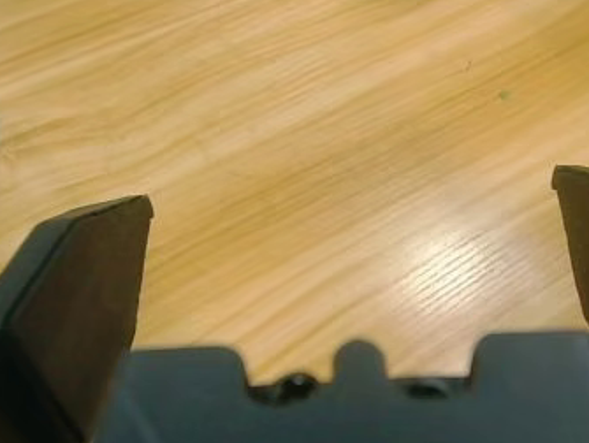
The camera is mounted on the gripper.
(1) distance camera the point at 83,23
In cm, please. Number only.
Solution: 33.6
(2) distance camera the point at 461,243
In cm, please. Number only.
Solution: 32.1
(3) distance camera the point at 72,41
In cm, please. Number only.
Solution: 33.2
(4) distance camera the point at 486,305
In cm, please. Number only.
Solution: 31.3
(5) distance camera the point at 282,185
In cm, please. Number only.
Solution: 32.1
